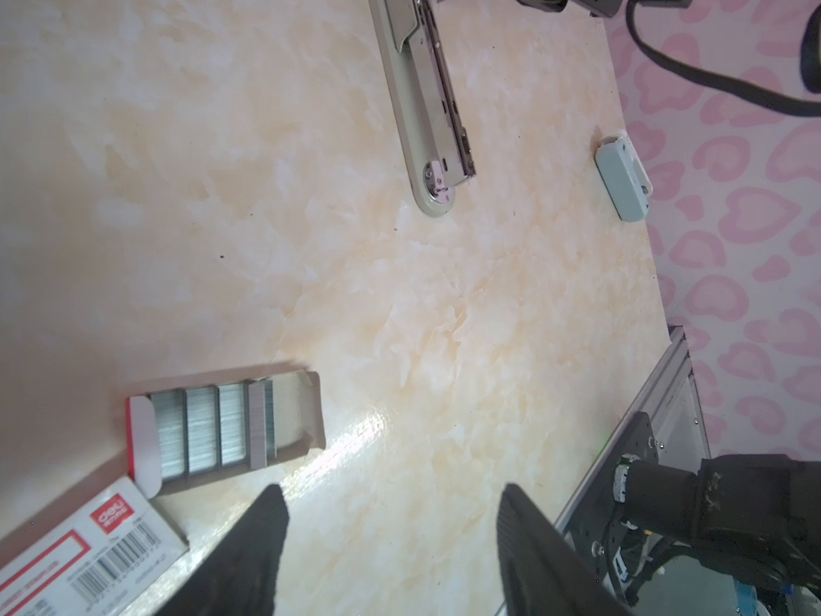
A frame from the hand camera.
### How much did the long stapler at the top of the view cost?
The price of the stapler cannot be determined from the photo.

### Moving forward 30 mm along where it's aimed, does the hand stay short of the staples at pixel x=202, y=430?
yes

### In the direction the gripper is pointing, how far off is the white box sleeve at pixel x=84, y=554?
14 mm

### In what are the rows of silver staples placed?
The rows of silver staples are in a small open box.

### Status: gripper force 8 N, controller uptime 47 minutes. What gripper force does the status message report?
The reported gripper force is 8 N.

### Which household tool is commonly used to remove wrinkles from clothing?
A clothes iron

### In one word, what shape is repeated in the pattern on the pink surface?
Heart

